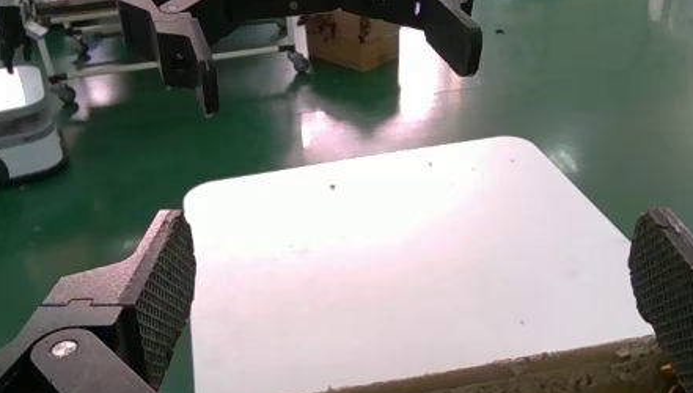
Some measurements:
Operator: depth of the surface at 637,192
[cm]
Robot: 234.2 cm
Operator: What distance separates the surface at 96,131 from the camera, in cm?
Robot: 280.5 cm
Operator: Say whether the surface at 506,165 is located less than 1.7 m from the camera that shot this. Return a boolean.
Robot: true
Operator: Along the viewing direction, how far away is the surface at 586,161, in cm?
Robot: 251.4 cm
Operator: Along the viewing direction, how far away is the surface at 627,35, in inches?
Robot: 134.0 in
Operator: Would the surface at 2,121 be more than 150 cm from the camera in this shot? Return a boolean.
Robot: true
